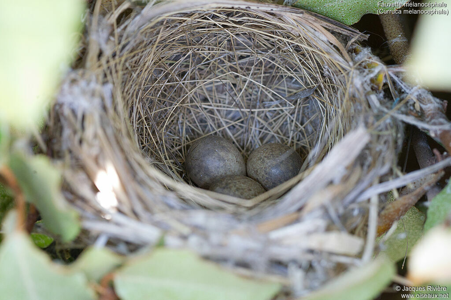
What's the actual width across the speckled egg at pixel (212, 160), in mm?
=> 13 millimeters
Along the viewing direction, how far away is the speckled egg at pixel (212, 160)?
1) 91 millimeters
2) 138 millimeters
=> 2) 138 millimeters
